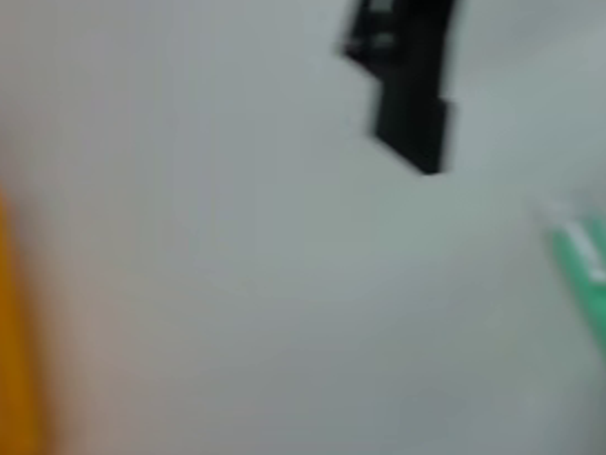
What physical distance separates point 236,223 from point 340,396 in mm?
82

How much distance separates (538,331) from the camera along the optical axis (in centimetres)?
38.6

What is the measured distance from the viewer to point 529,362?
0.381 metres

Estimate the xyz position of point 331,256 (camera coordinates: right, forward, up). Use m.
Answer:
(0.009, 0.430, -0.009)

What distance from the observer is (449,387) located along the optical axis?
387 millimetres

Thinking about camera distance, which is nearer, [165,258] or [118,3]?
[165,258]

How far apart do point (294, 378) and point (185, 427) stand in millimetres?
37

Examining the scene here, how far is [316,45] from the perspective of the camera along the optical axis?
48.6 centimetres

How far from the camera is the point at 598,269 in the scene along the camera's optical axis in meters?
0.389

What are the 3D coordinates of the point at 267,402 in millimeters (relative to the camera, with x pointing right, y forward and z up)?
(-11, 407, -53)

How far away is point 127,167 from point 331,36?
87 millimetres

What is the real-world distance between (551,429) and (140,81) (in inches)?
8.71

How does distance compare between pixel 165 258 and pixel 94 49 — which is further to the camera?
pixel 94 49

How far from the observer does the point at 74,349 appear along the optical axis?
1.469 feet

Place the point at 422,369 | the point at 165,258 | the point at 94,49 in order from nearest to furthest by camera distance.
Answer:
the point at 422,369 < the point at 165,258 < the point at 94,49

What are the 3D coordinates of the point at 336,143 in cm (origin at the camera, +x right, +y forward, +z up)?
(1.1, 45.6, 2.9)

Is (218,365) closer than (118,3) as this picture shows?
Yes

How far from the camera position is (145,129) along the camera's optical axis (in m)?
0.494

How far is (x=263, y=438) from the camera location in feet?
1.315

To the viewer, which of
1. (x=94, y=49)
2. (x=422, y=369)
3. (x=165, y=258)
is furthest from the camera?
(x=94, y=49)

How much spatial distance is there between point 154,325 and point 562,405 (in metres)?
0.140

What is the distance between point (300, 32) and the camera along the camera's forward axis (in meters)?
0.492

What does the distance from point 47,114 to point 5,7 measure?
0.071m
